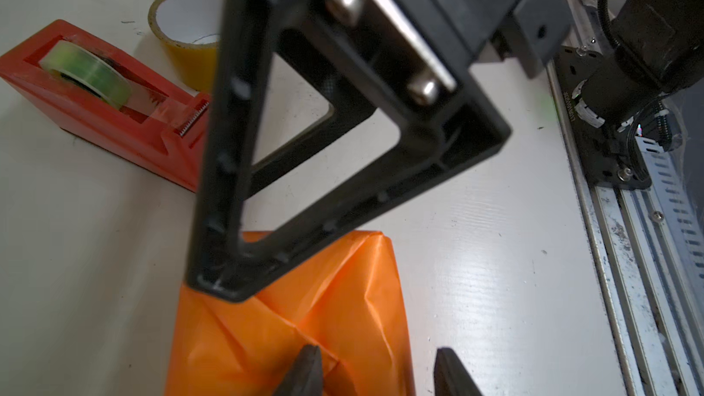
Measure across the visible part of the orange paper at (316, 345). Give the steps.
True size ≈ 8.0 cm
Opposite edges: (172, 349), (409, 344)
Size in pixels = √((409 − 172)² + (349 − 344)²) = 237 px
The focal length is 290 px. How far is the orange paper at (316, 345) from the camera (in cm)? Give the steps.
Depth = focal length × true size / size in pixels = 290 × 8.0 / 237 = 9.8 cm
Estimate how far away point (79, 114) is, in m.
0.210
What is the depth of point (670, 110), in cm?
37.2
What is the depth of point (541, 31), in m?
0.068
